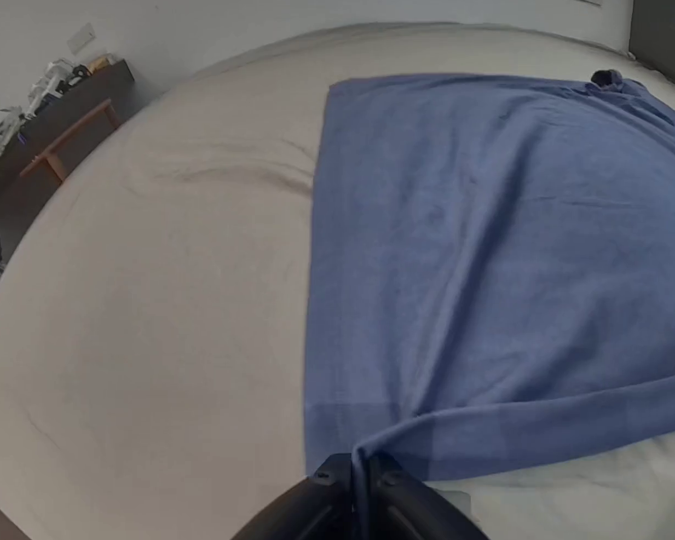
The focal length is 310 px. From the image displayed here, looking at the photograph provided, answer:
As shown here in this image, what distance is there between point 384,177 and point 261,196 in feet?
0.341

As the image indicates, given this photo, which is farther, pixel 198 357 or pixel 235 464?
pixel 198 357

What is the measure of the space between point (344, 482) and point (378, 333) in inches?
3.29

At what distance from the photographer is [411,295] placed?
6.49 inches

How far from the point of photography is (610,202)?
0.611 feet

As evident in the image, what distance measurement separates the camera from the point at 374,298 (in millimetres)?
168

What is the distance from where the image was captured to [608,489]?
75 mm

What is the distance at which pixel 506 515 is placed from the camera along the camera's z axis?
0.086m

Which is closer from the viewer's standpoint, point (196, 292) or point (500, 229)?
point (500, 229)

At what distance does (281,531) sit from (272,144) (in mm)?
353

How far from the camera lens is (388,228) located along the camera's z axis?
0.666 feet

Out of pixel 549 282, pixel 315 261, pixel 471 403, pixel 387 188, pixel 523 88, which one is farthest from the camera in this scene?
pixel 523 88

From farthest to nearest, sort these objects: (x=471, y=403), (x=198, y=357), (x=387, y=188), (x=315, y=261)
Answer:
(x=387, y=188) → (x=315, y=261) → (x=198, y=357) → (x=471, y=403)

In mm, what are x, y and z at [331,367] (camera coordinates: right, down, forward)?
(-3, 47, 147)

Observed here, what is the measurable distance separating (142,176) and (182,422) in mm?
394

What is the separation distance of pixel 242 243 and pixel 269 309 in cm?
7.0

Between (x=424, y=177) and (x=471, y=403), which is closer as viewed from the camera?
(x=471, y=403)

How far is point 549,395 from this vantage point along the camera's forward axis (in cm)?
10.9

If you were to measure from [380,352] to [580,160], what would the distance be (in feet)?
0.888

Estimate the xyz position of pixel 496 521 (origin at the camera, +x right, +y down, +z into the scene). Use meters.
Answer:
(0.064, 0.100, 0.085)

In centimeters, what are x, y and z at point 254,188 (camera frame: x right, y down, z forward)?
(-7.6, -7.6, 27.6)

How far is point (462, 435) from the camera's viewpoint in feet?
0.345

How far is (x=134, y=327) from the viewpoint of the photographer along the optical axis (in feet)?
0.657
